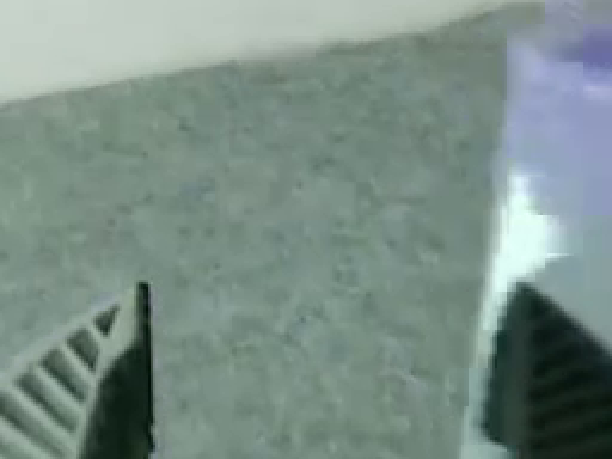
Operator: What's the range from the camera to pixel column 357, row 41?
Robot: Roughly 53.8cm.
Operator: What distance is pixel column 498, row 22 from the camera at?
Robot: Roughly 55.3cm from the viewpoint.
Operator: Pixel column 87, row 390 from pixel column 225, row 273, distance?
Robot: Roughly 29.8cm in a straight line.
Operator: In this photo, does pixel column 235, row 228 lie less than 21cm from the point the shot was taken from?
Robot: No.
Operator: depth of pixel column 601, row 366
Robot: It's 11.7cm away.
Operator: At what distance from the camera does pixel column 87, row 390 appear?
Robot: Somewhere near 10.7cm.
